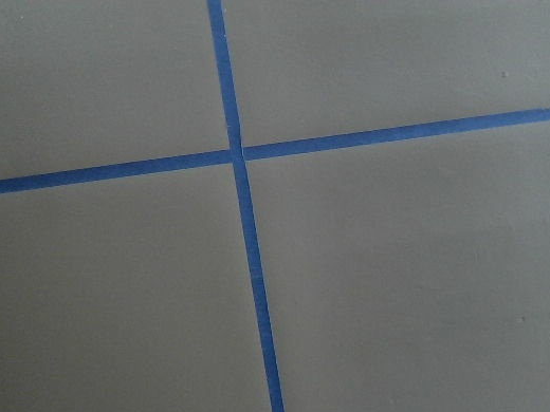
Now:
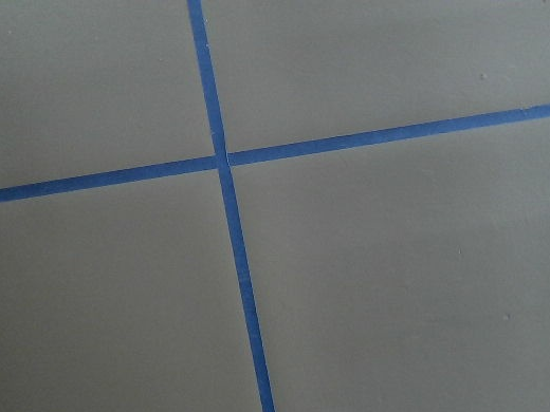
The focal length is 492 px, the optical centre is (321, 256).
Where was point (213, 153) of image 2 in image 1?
[227, 147]
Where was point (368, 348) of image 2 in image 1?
[381, 348]
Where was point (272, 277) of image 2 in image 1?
[285, 275]
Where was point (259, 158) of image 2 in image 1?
[275, 153]
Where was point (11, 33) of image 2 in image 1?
[21, 18]
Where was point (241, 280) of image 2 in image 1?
[253, 277]
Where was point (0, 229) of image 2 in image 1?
[7, 220]
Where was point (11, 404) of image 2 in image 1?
[14, 399]
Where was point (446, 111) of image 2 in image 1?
[467, 109]
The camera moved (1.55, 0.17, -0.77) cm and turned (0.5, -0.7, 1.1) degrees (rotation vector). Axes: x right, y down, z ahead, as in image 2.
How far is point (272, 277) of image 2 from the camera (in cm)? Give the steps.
Match in image 1: (285, 275)
Lens distortion: small
With the camera's turn undone = (285, 275) rotated by (-0.5, 0.7, -1.1) degrees = (291, 280)
Shift in x = 291 - 272 = 19 px
Pixels from centre = 291 - 321 = -30 px
Depth = (focal length × move right - pixels from centre × move ahead) / shift = (492 × 1.55 - (-30) × (-0.77)) / 19 = (762.6 - 23.1) / 19 = 739.5 / 19 = 38.9 cm
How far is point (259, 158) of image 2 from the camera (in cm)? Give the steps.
Match in image 1: (275, 153)
Lens distortion: small
With the camera's turn undone = (275, 153) rotated by (-0.5, 0.7, -1.1) degrees = (279, 158)
Shift in x = 279 - 259 = 20 px
Pixels from centre = 279 - 321 = -42 px
Depth = (focal length × move right - pixels from centre × move ahead) / shift = (492 × 1.55 - (-42) × (-0.77)) / 20 = (762.6 - 32.34) / 20 = 730.26 / 20 = 36.5 cm
